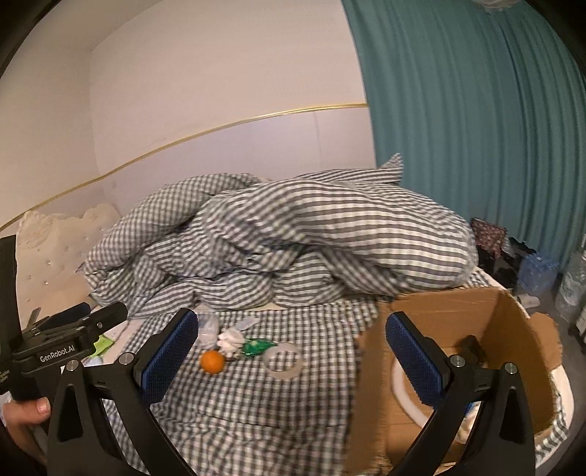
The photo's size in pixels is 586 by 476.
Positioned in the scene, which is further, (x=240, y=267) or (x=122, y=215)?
(x=122, y=215)

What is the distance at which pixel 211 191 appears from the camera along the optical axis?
0.644 metres

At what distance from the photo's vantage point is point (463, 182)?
1.346m

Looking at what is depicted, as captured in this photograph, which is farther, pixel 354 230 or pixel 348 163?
pixel 348 163

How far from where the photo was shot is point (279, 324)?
0.544 meters

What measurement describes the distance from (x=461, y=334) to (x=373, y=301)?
23.4 cm

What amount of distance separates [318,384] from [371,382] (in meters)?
0.152

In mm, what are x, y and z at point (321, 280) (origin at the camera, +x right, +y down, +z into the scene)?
(70, 85, 548)

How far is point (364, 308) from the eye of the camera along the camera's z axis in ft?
1.679

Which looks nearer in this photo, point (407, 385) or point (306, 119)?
point (407, 385)

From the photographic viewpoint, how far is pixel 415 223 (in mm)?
379

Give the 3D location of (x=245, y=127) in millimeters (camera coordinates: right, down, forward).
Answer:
(-283, -708, 1206)

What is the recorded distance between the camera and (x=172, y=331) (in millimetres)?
84

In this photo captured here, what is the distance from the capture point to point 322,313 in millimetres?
542

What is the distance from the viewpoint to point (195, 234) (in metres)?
0.598

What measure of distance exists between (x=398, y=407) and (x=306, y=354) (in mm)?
231

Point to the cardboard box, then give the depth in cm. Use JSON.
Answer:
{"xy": [458, 315], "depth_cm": 31.9}

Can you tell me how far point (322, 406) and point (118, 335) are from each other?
26.86 inches
